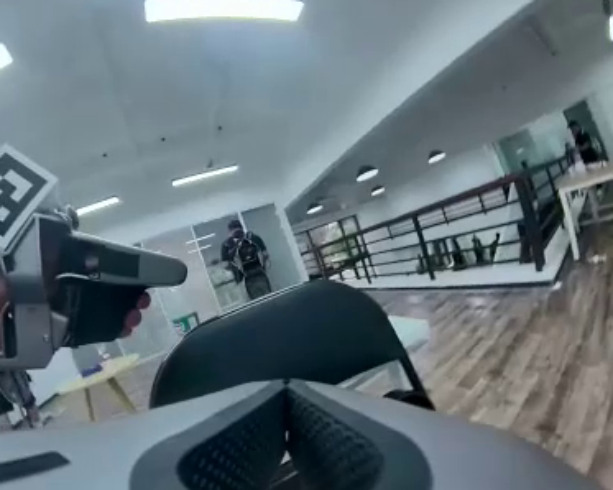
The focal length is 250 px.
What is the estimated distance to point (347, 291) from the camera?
0.45 meters

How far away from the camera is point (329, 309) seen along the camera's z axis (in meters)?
0.43

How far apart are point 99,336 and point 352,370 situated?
1.246 ft

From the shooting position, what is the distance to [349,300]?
445 millimetres

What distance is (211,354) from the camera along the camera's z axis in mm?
353

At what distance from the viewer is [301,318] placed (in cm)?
41.1

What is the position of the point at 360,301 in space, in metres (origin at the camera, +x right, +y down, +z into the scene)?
(0.102, 0.104, 0.449)

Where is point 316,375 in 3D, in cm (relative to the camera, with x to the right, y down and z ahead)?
(1.9, 21.5, 37.7)

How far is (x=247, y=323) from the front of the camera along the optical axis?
388 mm

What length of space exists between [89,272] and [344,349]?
0.38 meters

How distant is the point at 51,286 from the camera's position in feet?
0.43

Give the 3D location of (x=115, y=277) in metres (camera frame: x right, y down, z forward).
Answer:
(-0.154, 0.024, 0.165)

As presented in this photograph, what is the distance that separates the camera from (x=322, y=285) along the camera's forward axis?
17.68 inches

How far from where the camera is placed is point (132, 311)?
0.641ft
